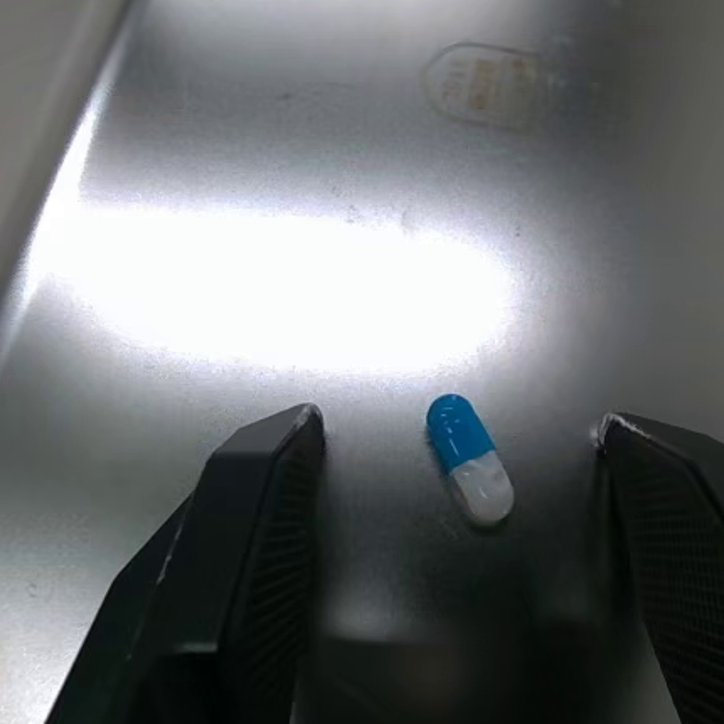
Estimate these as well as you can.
how long is the thing, the capsule
21 millimetres
Find the distance between the capsule and the camera.
A. 101 millimetres B. 403 millimetres C. 202 millimetres
A
